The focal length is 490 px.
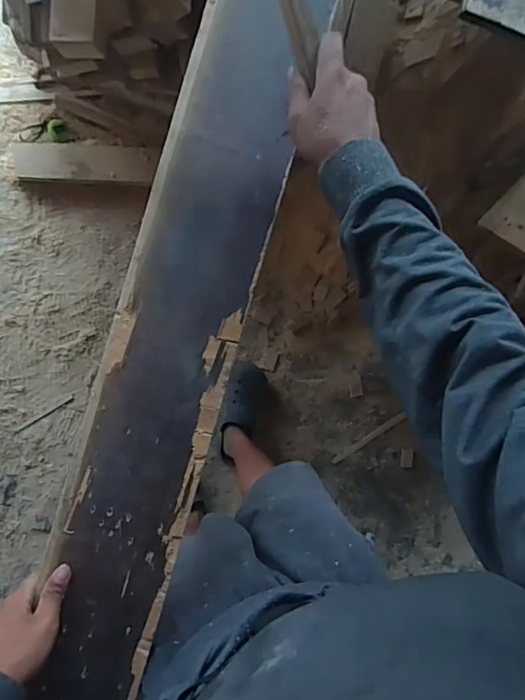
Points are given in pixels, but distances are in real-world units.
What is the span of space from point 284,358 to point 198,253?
944mm

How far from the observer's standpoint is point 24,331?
4.522 ft

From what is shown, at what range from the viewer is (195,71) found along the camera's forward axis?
1.838 ft

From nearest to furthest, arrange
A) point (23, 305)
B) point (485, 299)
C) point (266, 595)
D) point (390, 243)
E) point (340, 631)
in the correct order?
point (340, 631) → point (485, 299) → point (390, 243) → point (266, 595) → point (23, 305)

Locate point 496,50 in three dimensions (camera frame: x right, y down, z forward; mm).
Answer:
(480, -612, 1064)

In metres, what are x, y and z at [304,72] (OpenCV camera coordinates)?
(0.039, -0.265, 0.488)

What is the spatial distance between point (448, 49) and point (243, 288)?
853 mm

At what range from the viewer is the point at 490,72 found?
1084 mm

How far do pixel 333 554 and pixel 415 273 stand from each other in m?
0.367

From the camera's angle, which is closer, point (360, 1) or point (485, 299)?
point (485, 299)

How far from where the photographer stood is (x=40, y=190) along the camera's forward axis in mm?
1387

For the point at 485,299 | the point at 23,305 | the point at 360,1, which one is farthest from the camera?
the point at 23,305

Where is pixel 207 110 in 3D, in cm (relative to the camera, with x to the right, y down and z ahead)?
(-6.2, -26.0, 55.2)

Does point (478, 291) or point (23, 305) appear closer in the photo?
point (478, 291)

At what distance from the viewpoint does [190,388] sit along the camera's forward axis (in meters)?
0.537

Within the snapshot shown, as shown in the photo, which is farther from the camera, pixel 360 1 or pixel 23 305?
pixel 23 305

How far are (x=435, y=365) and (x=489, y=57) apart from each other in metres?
0.988

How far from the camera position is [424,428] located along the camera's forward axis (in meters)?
0.384

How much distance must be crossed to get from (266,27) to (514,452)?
1.665 feet

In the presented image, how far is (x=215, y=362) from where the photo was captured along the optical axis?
0.541 metres

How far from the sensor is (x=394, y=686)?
0.840ft

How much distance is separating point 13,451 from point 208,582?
41.43 inches

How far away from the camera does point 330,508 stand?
0.704 m
